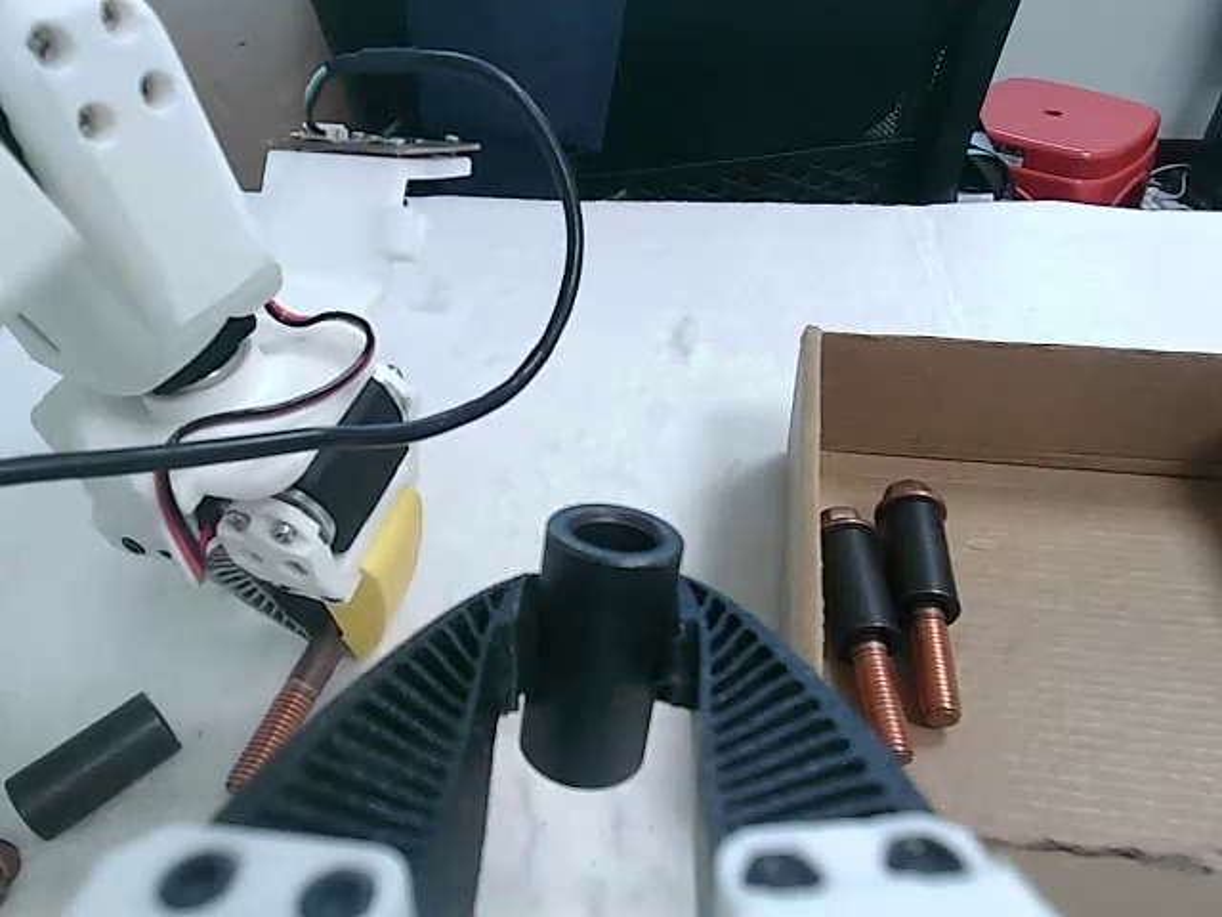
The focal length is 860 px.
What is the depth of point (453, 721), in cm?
10.1
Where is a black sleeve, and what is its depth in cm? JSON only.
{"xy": [608, 669], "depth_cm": 12.7}
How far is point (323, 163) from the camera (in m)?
0.203
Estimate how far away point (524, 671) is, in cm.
12.7
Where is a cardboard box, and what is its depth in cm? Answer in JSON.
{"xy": [993, 392], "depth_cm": 28.9}
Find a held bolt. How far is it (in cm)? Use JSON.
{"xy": [289, 705], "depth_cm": 22.6}
